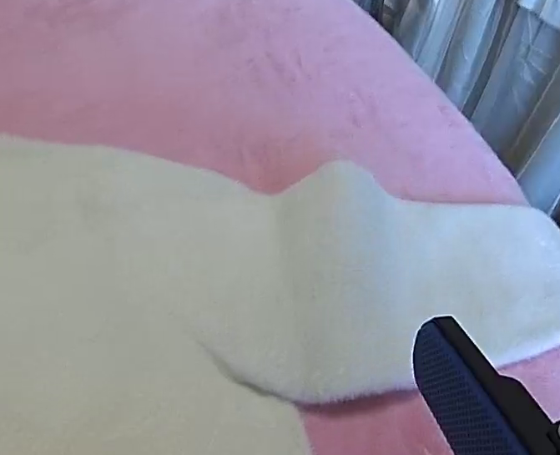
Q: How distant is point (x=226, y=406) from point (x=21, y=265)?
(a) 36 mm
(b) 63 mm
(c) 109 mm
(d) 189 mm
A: d
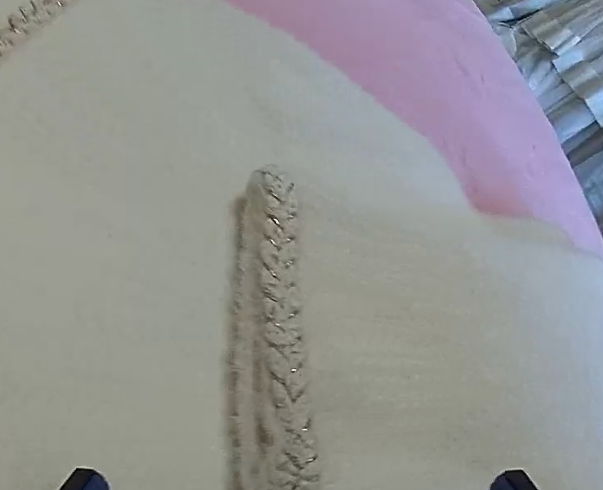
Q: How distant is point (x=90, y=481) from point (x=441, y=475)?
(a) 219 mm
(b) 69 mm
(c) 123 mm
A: c
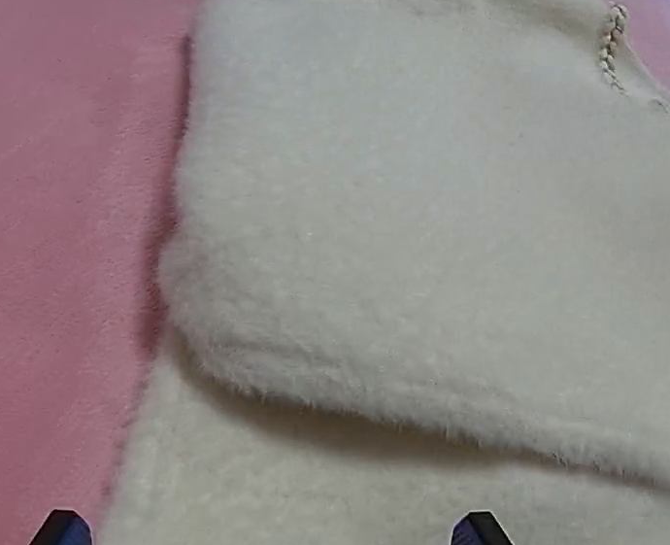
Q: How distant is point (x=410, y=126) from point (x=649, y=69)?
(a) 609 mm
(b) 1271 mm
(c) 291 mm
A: c
